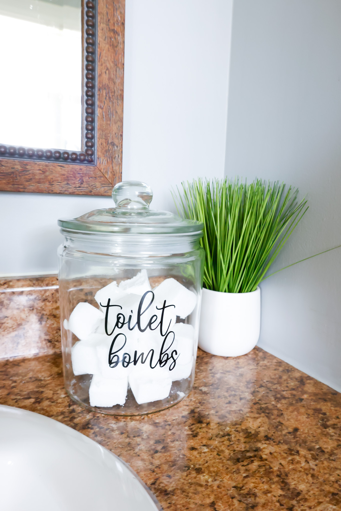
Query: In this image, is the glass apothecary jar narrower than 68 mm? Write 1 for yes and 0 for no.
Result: 0
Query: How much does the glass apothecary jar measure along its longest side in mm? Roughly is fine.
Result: 221 mm
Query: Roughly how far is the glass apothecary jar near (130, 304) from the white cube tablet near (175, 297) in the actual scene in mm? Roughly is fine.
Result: 45 mm
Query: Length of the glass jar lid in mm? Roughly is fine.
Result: 139 mm
